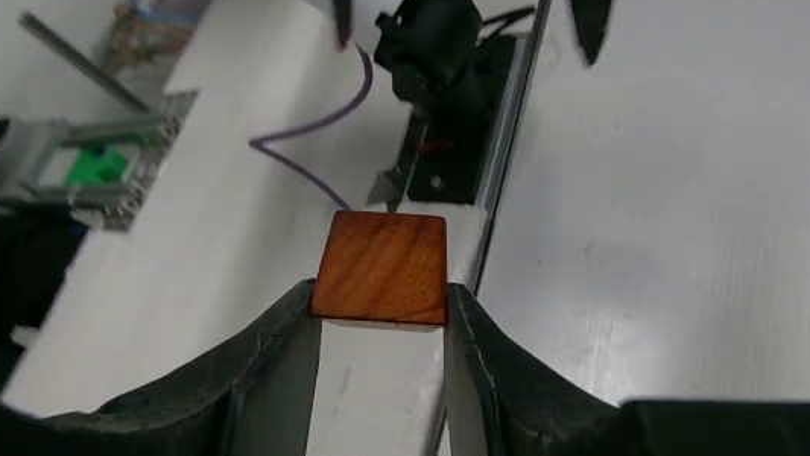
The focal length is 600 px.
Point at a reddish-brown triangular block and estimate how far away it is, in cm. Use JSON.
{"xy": [383, 262], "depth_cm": 14.1}
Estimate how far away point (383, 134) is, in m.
0.659
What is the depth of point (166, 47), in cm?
194.9
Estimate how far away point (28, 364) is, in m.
0.766
